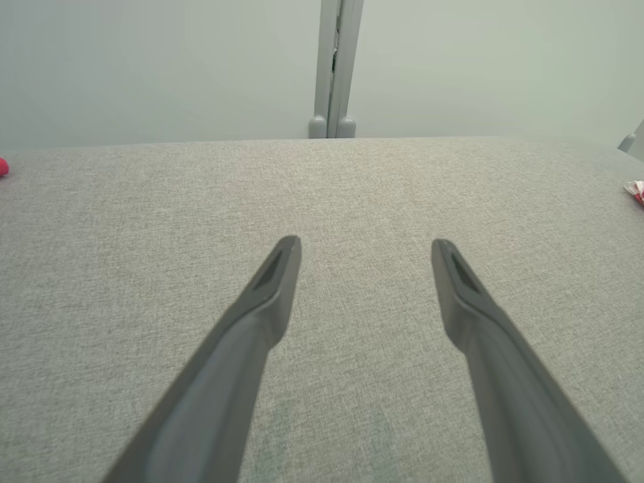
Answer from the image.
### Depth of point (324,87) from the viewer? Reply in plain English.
About 26.1 inches from the camera.

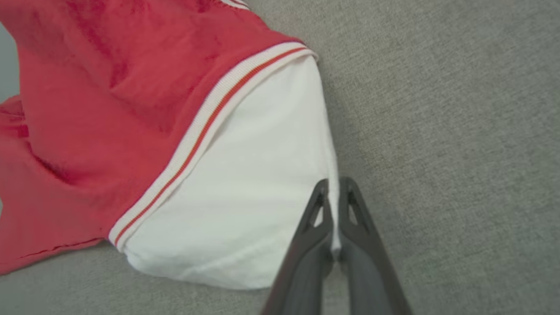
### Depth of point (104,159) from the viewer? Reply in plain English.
About 8.3 inches from the camera.

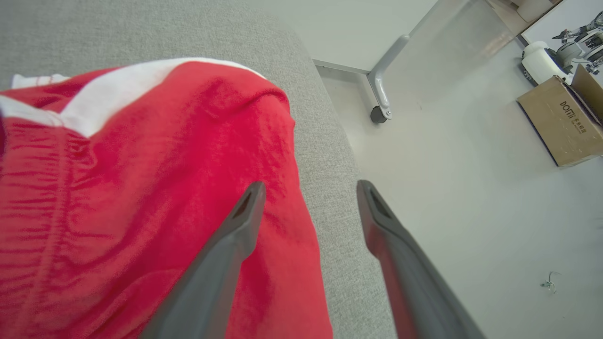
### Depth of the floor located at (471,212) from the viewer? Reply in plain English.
About 37.1 inches from the camera.

